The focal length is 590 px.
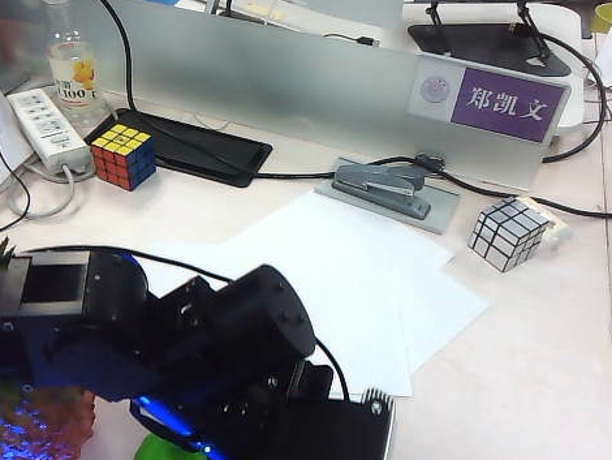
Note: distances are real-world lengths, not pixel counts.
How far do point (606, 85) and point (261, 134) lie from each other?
0.641 metres

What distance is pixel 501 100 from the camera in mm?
780

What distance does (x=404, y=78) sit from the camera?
807mm

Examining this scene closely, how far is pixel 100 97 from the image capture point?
2.974 ft

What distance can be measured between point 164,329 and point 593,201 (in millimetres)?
717

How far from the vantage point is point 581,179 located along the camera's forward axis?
0.893 meters

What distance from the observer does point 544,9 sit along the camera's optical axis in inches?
45.64

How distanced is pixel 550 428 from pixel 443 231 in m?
0.284

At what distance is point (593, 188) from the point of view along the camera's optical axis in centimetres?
87.8

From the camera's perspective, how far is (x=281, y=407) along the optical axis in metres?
0.398

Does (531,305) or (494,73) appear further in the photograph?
(494,73)

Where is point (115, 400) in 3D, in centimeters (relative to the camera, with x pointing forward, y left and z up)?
(33.5, 11.0, -9.9)

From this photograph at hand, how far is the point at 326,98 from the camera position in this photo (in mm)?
872

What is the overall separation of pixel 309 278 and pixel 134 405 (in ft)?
1.164

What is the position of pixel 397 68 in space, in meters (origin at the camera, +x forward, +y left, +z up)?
(0.801, -0.121, 0.213)

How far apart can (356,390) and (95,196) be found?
0.437m

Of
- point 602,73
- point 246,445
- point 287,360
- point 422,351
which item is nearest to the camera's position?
point 287,360

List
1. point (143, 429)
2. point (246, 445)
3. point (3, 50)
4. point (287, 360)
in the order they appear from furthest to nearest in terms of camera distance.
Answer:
point (3, 50) → point (143, 429) → point (246, 445) → point (287, 360)

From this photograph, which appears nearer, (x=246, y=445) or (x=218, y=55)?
(x=246, y=445)

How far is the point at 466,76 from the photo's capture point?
2.538 ft

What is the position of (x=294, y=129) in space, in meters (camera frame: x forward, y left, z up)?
(0.927, 0.017, 0.156)

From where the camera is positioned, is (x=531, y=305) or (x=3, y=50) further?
(x=3, y=50)

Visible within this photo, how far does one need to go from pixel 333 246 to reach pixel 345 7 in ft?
1.285
